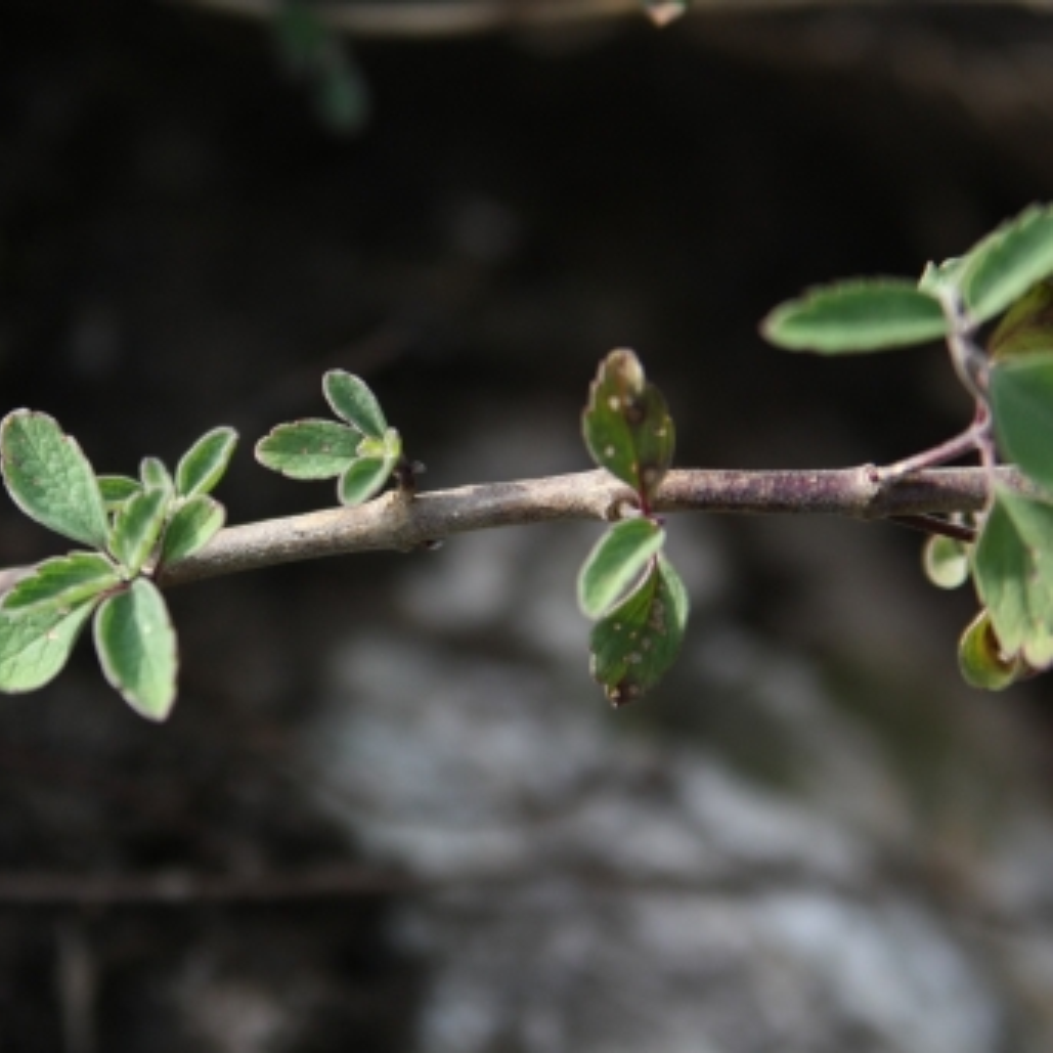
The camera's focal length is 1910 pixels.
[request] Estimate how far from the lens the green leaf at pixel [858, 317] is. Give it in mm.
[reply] Approx. 180 millimetres.
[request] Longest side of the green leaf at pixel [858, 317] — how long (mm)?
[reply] Approx. 17 millimetres.
